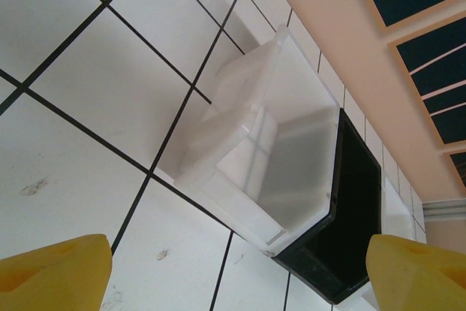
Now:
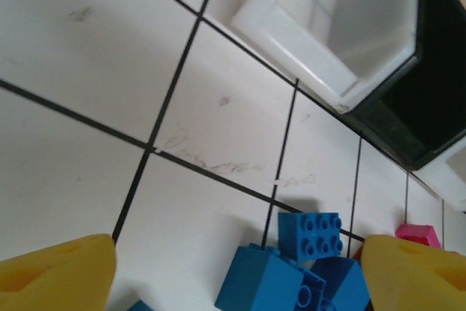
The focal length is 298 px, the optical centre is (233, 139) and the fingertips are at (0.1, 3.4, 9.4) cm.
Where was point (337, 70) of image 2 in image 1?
[265, 223]
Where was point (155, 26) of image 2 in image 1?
[107, 189]
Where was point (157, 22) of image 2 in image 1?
[109, 185]
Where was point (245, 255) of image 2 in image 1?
out of view
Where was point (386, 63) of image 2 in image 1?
[306, 220]
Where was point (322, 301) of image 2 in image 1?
out of view
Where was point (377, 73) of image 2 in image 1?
[298, 227]
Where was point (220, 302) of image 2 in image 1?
out of view
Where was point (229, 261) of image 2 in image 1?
out of view
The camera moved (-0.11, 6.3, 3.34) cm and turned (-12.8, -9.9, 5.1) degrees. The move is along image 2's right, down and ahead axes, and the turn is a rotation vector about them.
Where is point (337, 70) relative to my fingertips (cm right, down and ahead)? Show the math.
Same point in image 1: (265, 223)
Lens distortion: small
Corrected for the turn = (265, 223) rotated by (12.8, 9.9, -5.1) degrees = (321, 151)
Parallax in y = 151 - 70 = 81 px
Pixels from centre = 151 - 139 = 12 px
Depth = (focal length × move down - pixels from centre × move ahead) / parallax = (298 × 6.3 - 12 × 3.34) / 81 = (1877.4 - 40.08) / 81 = 1837.32 / 81 = 22.7 cm
Right of the camera = (x - centre x) × depth / focal length = (337 - 233) × 22.7 / 298 = 7.9 cm
Down from the camera = (y - centre y) × depth / focal length = (70 - 139) × 22.7 / 298 = -5.3 cm
From the fingertips = (right, down, depth) - fingertips = (7.9, -5.3, 22.7) - (0.1, 3.4, 9.4) = (7.8, -8.7, 13.3) cm
Would the fingertips close on that exact spot? no
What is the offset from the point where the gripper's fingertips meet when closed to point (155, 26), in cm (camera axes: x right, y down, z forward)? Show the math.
Same point in image 1: (107, 189)
Lens distortion: small
Corrected for the turn = (107, 189) rotated by (12.8, 9.9, -5.1) degrees = (167, 129)
Parallax in y = 129 - 26 = 103 px
Pixels from centre = 129 - 139 = -10 px
Depth = (focal length × move down - pixels from centre × move ahead) / parallax = (298 × 6.3 - (-10) × 3.34) / 103 = (1877.4 - (-33.4)) / 103 = 1910.8 / 103 = 18.6 cm
Right of the camera = (x - centre x) × depth / focal length = (155 - 233) × 18.6 / 298 = -4.9 cm
Down from the camera = (y - centre y) × depth / focal length = (26 - 139) × 18.6 / 298 = -7.1 cm
From the fingertips = (right, down, depth) - fingertips = (-4.9, -7.1, 18.6) - (0.1, 3.4, 9.4) = (-5.0, -10.5, 9.2) cm
Would the fingertips close on that exact spot? no
